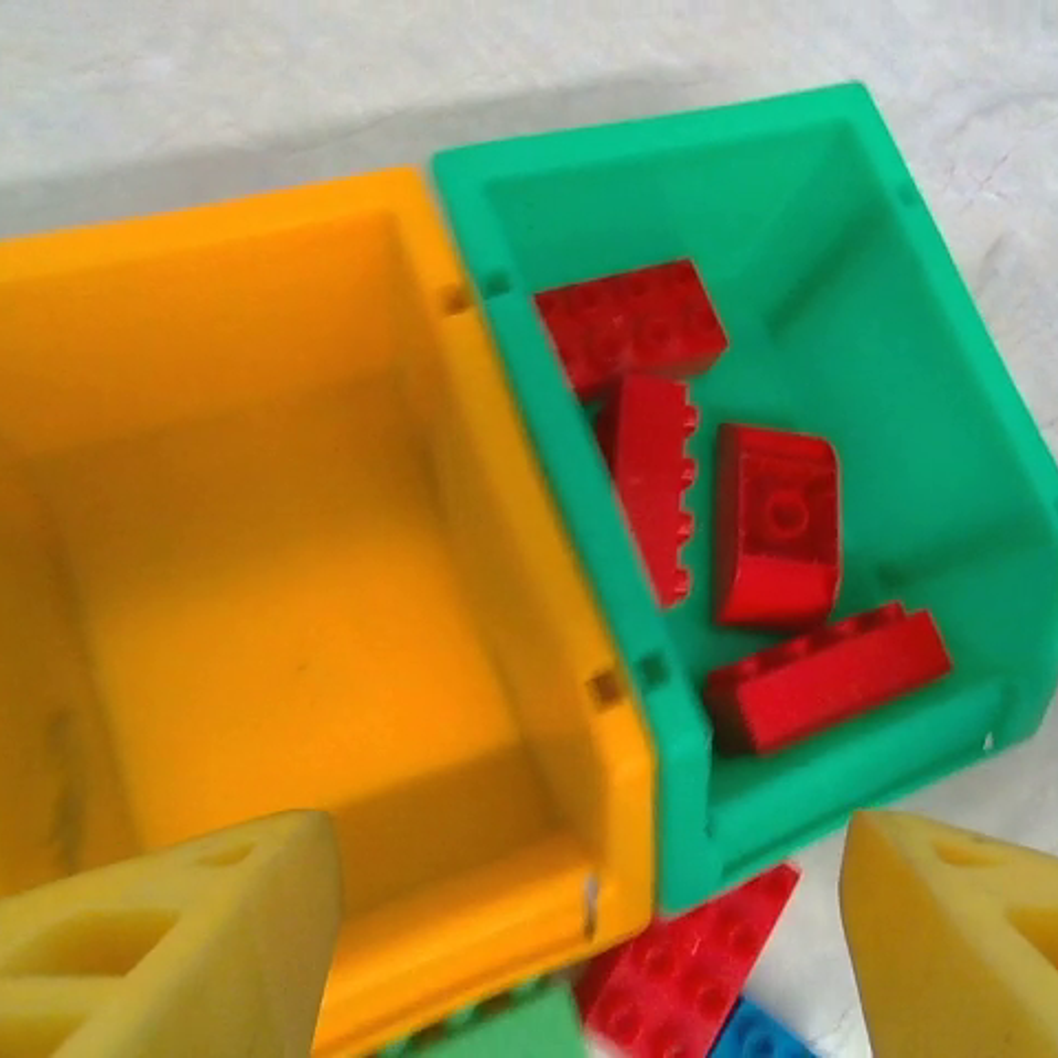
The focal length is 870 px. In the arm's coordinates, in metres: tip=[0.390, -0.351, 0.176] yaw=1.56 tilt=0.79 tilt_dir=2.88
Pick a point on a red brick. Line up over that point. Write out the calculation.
Red brick: pixel (686, 970)
Where the gripper would land: (454, 827)
Gap right in the image ~ 0.058 m
Gap up in the image ~ -0.035 m
Image right, in the arm's axes = (cos(yaw), sin(yaw)) = (cos(1.56), sin(1.56)) = (0.011, 1.000)
Image up, in the arm's axes = (-sin(yaw), cos(yaw)) = (-1.000, 0.011)
Move = gap right * image right + gap up * image up = 0.058 * (0.011, 1.000) + (-0.035) * (-1.000, 0.011) = (0.036, 0.058) m
Target = tip + move = (0.390, -0.351) + (0.036, 0.058) = (0.426, -0.293) m
Length of the move = sqrt(0.036**2 + 0.058**2) = 0.068 m
Lined up to begin with (within 0.02 m)? 0.068 >= 0.02, so no
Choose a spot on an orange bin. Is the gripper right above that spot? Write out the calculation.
Orange bin: pixel (223, 574)
Where the gripper would land: (454, 827)
Gap right in the image ~ -0.064 m
Gap up in the image ~ 0.065 m
Image right, in the arm's axes = (cos(yaw), sin(yaw)) = (cos(1.56), sin(1.56)) = (0.011, 1.000)
Image up, in the arm's axes = (-sin(yaw), cos(yaw)) = (-1.000, 0.011)
Move = gap right * image right + gap up * image up = -0.064 * (0.011, 1.000) + 0.065 * (-1.000, 0.011) = (-0.066, -0.063) m
Target = tip + move = (0.390, -0.351) + (-0.066, -0.063) = (0.324, -0.414) m
Length of the move = sqrt((-0.066)**2 + (-0.063)**2) = 0.091 m
Lined up (within 0.02 m)? 0.091 >= 0.02, so no
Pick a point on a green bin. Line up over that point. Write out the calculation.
Green bin: pixel (995, 552)
Where the gripper would land: (454, 827)
Gap right in the image ~ 0.130 m
Gap up in the image ~ 0.066 m
Image right, in the arm's axes = (cos(yaw), sin(yaw)) = (cos(1.56), sin(1.56)) = (0.011, 1.000)
Image up, in the arm's axes = (-sin(yaw), cos(yaw)) = (-1.000, 0.011)
Move = gap right * image right + gap up * image up = 0.130 * (0.011, 1.000) + 0.066 * (-1.000, 0.011) = (-0.065, 0.131) m
Target = tip + move = (0.390, -0.351) + (-0.065, 0.131) = (0.325, -0.220) m
Length of the move = sqrt((-0.065)**2 + 0.131**2) = 0.146 m
Lined up to begin with (within 0.02 m)? 0.146 >= 0.02, so no
